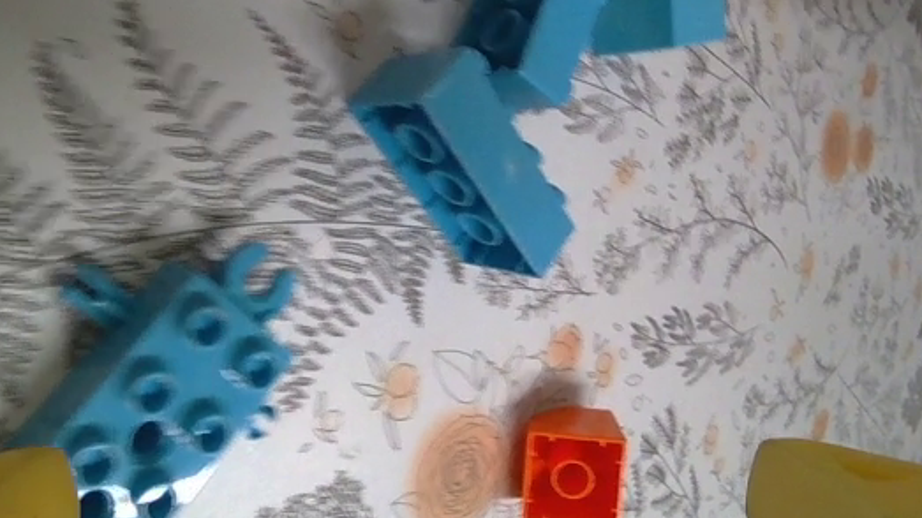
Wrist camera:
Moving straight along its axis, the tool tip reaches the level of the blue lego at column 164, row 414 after 36mm.
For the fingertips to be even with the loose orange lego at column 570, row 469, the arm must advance 97mm.
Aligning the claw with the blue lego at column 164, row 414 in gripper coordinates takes 49mm to the left and 22mm down.
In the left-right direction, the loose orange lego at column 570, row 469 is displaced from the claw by 53mm to the right.
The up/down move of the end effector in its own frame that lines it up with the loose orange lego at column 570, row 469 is 98mm down.
